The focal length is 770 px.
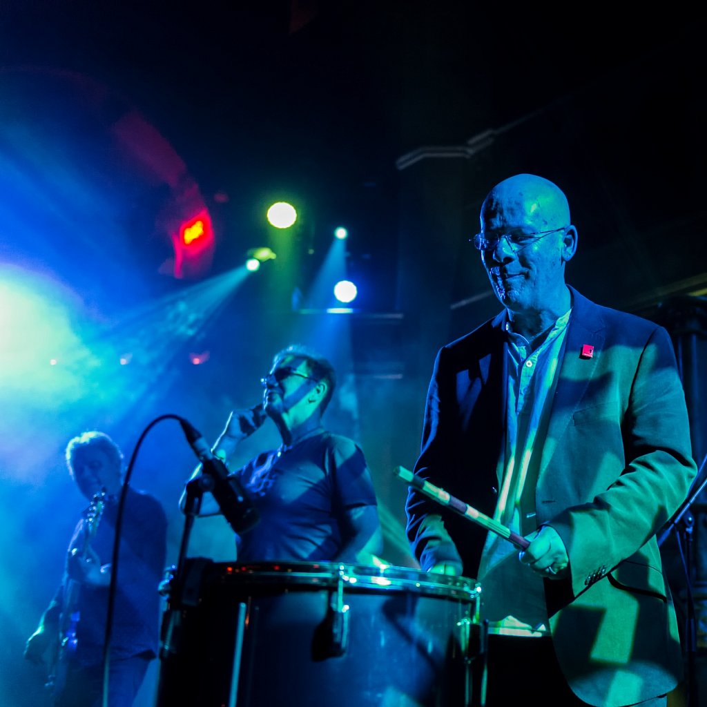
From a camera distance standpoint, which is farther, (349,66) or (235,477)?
(349,66)

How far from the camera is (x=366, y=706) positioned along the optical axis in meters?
1.81

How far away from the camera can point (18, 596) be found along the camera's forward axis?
6.81 meters

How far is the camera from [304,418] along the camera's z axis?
4.00 m

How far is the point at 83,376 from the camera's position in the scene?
757cm

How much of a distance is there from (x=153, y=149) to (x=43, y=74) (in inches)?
60.5

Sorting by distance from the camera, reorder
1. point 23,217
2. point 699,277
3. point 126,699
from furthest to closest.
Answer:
1. point 23,217
2. point 699,277
3. point 126,699

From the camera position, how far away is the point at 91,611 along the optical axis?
4.74 meters

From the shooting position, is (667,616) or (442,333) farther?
(442,333)

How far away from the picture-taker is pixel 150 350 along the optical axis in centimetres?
782

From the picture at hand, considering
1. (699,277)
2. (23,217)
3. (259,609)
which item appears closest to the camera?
(259,609)

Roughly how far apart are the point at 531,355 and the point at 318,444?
1.64m

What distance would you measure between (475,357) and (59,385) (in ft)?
19.5

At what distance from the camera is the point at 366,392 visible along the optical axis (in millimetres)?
7957

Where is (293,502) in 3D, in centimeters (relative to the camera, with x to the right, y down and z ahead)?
(-28, 69, 357)

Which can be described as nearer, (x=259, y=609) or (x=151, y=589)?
(x=259, y=609)

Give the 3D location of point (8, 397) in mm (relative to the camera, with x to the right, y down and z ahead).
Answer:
(-3292, 419, 7359)

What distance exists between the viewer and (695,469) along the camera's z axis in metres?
2.11

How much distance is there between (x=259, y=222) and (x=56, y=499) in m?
3.32

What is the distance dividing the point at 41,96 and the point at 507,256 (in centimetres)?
569

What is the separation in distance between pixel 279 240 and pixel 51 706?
4.68 metres

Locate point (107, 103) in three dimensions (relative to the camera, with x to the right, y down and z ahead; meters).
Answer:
(-2.29, -2.32, 7.17)

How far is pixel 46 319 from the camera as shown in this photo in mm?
7559
